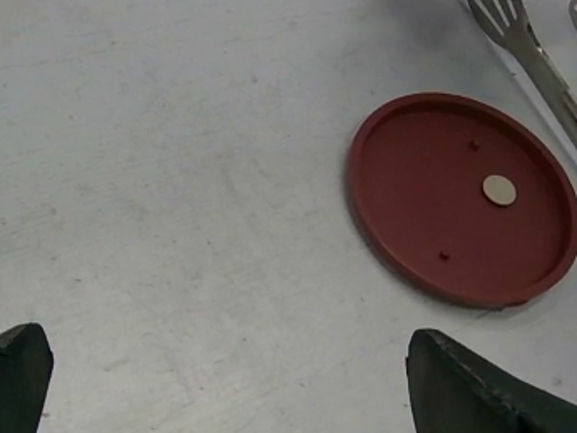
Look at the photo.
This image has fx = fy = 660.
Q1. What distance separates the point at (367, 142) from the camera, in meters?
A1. 0.398

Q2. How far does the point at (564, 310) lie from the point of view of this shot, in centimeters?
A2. 38.8

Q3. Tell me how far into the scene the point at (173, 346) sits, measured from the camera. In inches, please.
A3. 11.7

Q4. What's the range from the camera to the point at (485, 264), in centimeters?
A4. 37.7

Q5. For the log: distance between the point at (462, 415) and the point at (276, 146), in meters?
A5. 0.283

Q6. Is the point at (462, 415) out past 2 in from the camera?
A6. Yes

